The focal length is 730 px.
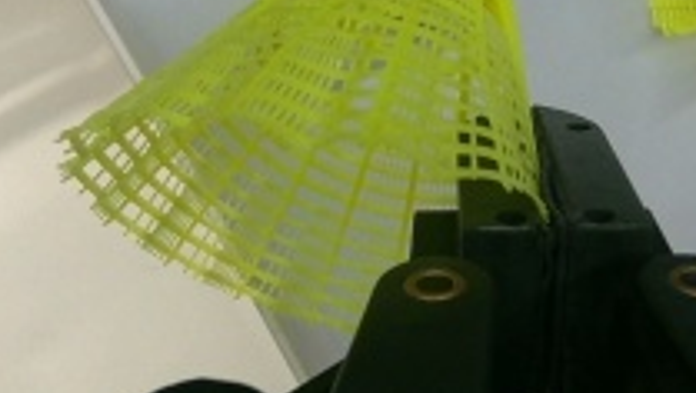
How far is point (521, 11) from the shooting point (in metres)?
0.296

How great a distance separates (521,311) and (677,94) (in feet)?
0.769

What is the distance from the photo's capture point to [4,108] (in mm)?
301

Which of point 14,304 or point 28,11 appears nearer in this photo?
point 14,304

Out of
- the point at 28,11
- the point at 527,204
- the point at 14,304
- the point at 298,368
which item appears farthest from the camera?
the point at 28,11

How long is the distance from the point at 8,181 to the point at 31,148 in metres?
0.015

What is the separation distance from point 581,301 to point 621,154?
0.214 m

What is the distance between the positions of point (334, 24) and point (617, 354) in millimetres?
58

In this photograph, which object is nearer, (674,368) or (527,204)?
(674,368)

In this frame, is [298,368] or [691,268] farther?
[298,368]

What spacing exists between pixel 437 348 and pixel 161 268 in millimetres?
225

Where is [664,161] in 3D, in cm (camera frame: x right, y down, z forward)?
(12.8, -1.4, 27.6)

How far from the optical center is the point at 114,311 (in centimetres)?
27.9

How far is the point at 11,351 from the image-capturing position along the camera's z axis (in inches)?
10.95

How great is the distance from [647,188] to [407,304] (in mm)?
228

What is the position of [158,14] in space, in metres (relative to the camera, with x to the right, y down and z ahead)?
(-0.074, -0.073, 0.309)

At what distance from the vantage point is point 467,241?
8.6 cm

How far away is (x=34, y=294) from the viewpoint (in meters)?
0.282

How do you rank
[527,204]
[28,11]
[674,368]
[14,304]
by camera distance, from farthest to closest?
[28,11]
[14,304]
[527,204]
[674,368]

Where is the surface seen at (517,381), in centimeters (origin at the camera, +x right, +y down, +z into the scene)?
(2.1, 2.3, 8.6)

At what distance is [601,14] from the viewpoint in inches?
11.55

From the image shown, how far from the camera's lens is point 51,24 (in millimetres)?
308

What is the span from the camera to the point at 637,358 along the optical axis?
0.078 m
